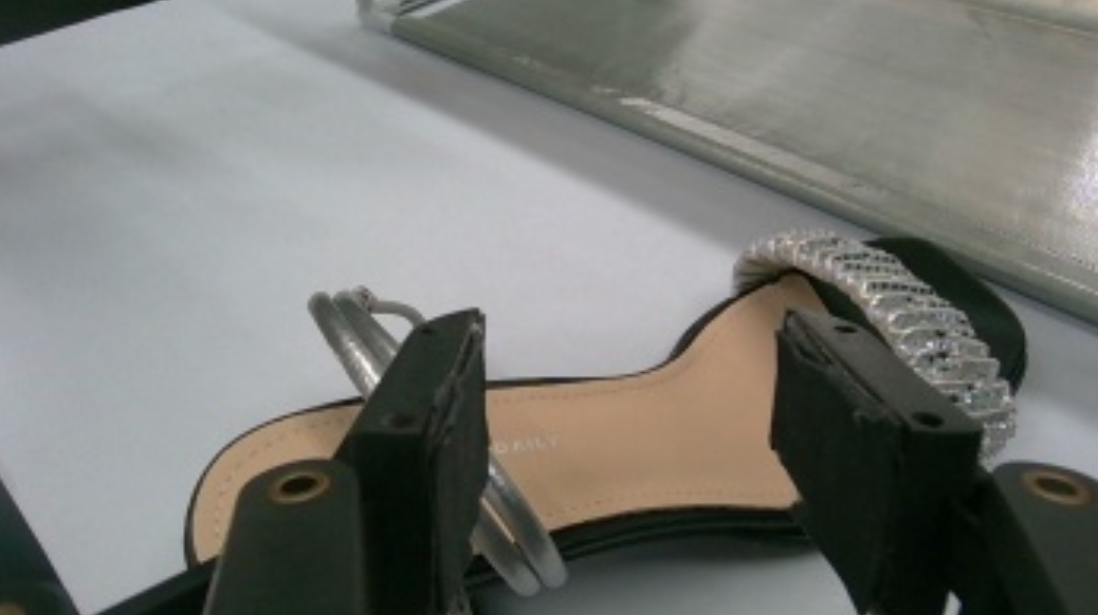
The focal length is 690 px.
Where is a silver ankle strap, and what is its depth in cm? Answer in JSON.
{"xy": [928, 331], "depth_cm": 17.3}
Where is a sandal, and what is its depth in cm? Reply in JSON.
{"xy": [633, 458], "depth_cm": 16.8}
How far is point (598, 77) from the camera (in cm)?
37.4
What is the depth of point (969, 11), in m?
0.42
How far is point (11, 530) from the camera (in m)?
0.20
